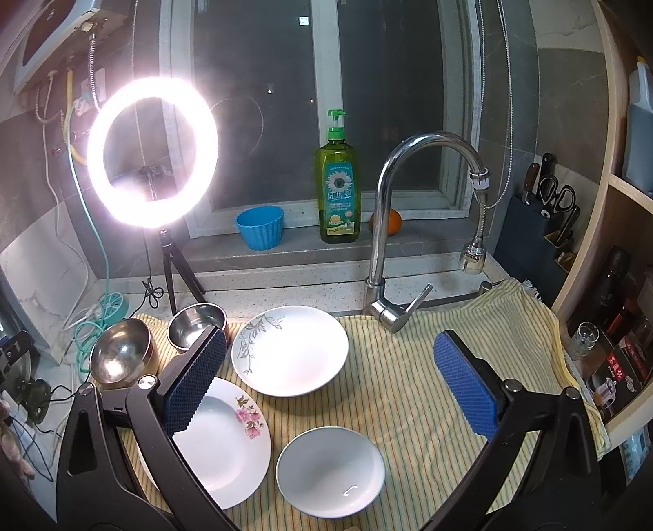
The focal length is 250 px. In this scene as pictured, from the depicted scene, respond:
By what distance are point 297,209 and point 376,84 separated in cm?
37.2

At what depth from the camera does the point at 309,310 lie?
42.7 cm

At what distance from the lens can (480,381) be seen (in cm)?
6.7

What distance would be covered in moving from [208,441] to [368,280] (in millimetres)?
356

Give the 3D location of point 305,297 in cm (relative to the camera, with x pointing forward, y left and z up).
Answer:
(54.4, 5.0, -8.4)

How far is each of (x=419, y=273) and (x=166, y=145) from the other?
695 millimetres

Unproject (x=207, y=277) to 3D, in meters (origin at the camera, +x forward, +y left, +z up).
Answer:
(0.545, 0.287, -0.044)

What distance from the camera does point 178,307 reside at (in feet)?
1.702

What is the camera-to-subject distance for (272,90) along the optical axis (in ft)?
1.537

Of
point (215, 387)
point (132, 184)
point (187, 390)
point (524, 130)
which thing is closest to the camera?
point (187, 390)

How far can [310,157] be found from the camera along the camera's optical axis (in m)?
0.570

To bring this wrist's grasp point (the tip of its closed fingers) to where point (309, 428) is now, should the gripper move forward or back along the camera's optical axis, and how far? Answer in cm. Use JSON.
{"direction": "forward", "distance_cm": 14.3}

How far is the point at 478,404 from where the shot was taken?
0.064 meters

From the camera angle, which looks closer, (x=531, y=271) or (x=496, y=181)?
(x=531, y=271)

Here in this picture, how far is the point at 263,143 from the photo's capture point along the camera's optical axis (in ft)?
1.758

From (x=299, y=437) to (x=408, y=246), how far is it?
0.459m

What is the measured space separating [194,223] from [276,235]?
25.6 centimetres

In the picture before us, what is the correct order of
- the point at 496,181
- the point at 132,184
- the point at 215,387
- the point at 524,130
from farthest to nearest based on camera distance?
the point at 496,181, the point at 524,130, the point at 132,184, the point at 215,387

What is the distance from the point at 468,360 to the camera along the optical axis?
7.8 cm

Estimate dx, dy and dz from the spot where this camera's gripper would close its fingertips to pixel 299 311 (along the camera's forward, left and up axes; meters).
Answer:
(0.302, 0.052, -0.055)

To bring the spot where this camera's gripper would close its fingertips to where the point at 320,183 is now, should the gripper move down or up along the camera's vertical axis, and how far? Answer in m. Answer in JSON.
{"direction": "up", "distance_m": 0.188}

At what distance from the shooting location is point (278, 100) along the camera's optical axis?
19.03 inches

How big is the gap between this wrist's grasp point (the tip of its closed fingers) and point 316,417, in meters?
0.235

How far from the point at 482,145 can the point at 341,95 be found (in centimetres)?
38.2

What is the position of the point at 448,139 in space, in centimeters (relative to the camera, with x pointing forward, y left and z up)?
(29.0, -16.6, 16.5)

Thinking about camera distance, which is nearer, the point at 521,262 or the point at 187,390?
the point at 187,390

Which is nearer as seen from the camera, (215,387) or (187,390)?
(187,390)
